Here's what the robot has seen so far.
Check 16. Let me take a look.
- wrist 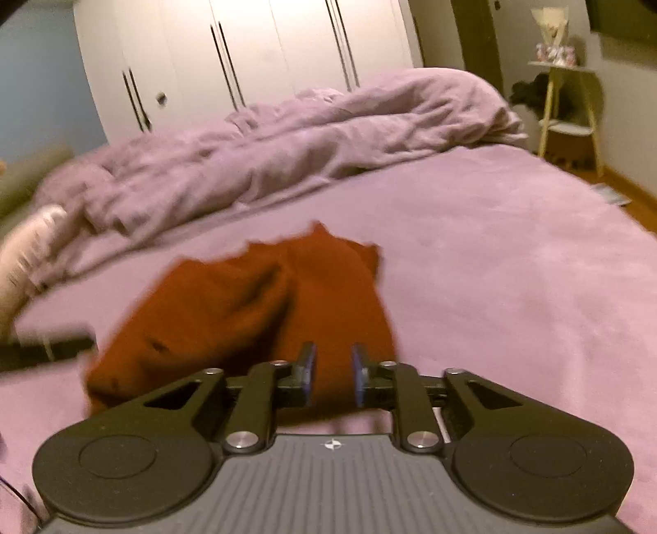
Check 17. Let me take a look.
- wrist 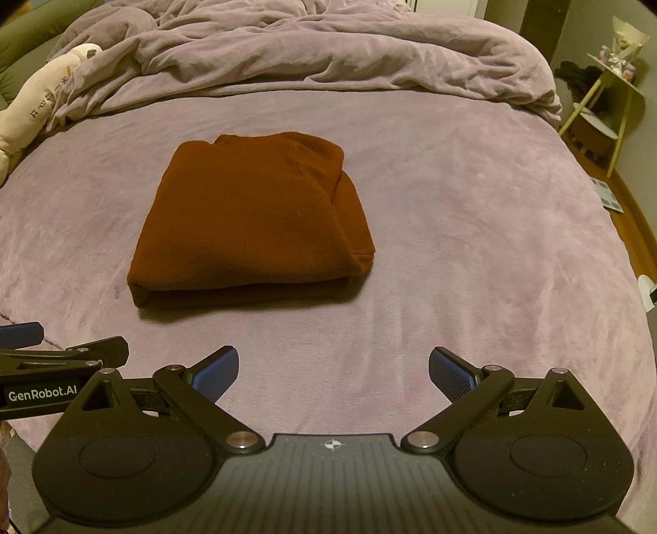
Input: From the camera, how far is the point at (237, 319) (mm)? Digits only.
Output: 266
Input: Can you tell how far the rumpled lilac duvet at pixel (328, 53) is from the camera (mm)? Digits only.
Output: 498
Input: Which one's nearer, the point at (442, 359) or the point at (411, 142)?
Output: point at (442, 359)
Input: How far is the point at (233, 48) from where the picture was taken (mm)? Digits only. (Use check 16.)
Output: 1569
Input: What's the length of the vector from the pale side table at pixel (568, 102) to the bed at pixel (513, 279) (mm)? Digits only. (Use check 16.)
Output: 2121
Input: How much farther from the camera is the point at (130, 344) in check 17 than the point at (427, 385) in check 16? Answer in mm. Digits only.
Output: 162
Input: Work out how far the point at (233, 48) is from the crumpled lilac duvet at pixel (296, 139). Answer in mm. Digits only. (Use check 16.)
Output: 1750
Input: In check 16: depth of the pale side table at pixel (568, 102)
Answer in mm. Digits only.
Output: 1324
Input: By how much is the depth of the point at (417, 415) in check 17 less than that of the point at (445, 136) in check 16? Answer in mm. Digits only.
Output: 316
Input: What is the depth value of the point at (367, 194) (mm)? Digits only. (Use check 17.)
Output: 364
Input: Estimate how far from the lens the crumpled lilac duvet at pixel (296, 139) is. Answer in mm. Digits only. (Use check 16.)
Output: 554
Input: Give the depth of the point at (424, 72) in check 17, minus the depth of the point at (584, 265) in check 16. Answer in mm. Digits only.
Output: 298
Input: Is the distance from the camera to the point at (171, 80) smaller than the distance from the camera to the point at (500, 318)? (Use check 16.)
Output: Nope
